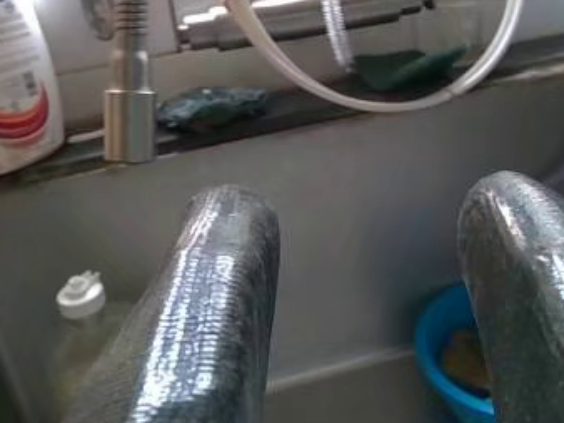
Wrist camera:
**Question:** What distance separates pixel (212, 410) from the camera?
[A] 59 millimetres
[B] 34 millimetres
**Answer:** A

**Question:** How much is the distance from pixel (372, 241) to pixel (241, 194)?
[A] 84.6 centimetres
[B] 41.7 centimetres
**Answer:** B

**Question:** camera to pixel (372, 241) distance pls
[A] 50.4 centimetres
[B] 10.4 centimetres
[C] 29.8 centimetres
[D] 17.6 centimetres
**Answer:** A

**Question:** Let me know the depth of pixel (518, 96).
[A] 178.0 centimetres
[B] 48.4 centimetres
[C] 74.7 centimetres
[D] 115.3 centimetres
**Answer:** B

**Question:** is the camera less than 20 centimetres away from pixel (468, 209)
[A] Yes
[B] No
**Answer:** A

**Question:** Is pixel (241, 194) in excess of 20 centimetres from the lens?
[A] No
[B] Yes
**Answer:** A

